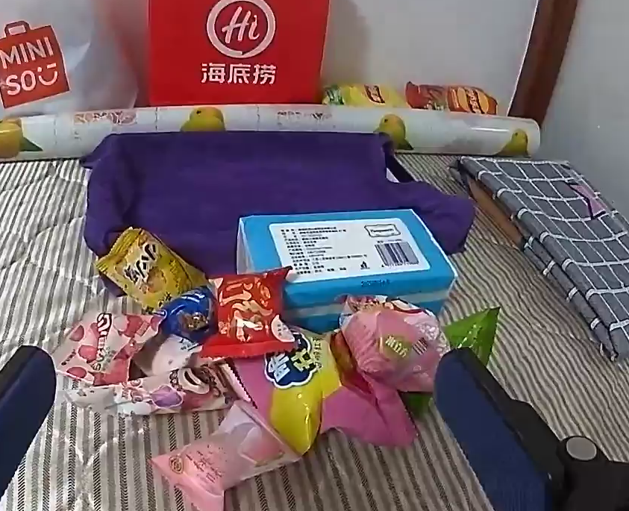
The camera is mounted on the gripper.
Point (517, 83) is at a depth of 81.3 cm.
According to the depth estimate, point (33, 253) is 36.1 cm from the camera.
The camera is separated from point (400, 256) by 34.6 cm.
